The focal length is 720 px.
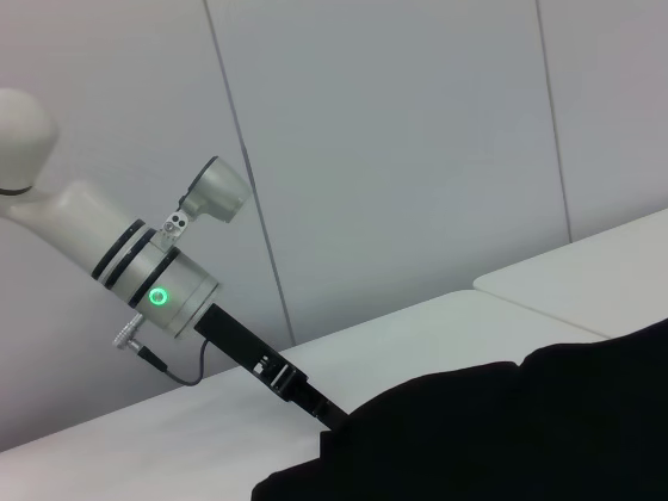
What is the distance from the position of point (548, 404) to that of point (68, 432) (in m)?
0.460

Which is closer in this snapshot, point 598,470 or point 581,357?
point 598,470

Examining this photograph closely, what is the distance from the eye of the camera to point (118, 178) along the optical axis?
776mm

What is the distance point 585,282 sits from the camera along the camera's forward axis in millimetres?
785

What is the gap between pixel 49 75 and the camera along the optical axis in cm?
73.6

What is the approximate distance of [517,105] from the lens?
0.887m

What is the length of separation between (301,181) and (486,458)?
0.423m

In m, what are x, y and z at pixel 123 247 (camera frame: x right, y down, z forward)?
(-0.152, -0.002, 0.520)

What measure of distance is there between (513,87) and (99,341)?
567mm

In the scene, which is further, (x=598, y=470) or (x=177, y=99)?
(x=177, y=99)

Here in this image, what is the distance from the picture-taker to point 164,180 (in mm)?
789

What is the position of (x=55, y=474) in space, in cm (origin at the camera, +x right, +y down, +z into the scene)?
(-24.4, 19.6, 63.6)

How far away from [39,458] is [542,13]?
73.2 centimetres

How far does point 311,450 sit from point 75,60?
0.462 metres

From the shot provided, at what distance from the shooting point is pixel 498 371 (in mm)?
607

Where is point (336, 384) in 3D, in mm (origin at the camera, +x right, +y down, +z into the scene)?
(3, 127, 682)

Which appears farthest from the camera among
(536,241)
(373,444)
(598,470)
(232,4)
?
(536,241)

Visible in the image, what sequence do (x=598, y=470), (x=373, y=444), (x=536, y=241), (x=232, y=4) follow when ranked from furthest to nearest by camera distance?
(x=536, y=241), (x=232, y=4), (x=373, y=444), (x=598, y=470)

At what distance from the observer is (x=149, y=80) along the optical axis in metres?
0.764

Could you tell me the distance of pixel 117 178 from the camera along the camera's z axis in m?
0.775

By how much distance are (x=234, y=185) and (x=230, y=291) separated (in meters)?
0.308

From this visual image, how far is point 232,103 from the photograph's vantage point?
793mm

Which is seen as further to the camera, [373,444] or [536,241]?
[536,241]
